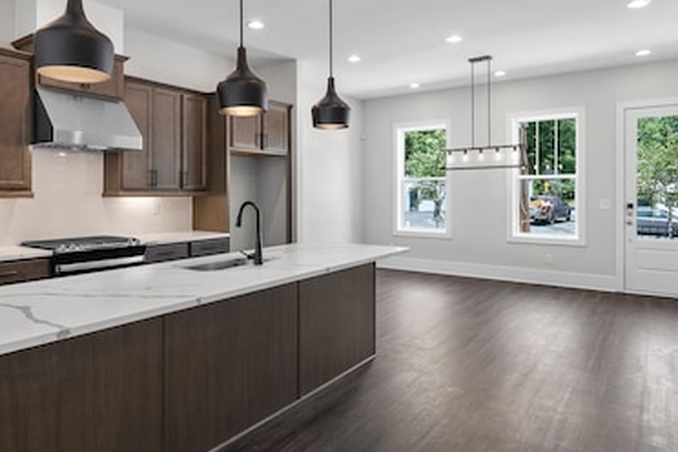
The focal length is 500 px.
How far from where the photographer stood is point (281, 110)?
5.95 metres

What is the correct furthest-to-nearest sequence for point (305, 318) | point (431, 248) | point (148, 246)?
point (431, 248) > point (148, 246) > point (305, 318)

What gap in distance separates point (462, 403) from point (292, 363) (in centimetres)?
108

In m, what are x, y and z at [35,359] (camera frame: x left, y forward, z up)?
(1.06, 1.74, -0.46)

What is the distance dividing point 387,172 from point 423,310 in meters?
3.34

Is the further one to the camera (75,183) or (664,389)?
(75,183)

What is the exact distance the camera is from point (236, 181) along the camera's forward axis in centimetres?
602

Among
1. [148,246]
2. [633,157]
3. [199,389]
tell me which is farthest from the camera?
[633,157]

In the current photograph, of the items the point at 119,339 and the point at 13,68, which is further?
the point at 13,68

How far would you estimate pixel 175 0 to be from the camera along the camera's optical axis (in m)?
4.02

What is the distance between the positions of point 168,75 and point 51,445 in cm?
421

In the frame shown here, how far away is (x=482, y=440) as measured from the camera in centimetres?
278

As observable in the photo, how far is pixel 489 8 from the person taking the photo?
4.27m

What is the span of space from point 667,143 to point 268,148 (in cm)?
484

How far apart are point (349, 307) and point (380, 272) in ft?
14.8

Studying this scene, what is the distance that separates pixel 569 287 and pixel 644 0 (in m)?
3.88

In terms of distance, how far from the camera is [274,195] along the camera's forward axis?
6193 millimetres

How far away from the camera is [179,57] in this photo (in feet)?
17.3

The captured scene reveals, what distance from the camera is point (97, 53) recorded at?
1895 mm

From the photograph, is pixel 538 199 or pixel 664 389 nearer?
pixel 664 389

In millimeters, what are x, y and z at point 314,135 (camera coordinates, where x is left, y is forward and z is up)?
(378, 7105, 1330)

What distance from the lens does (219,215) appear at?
210 inches

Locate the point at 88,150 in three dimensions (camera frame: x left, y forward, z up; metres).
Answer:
(2.27, 4.35, 0.70)
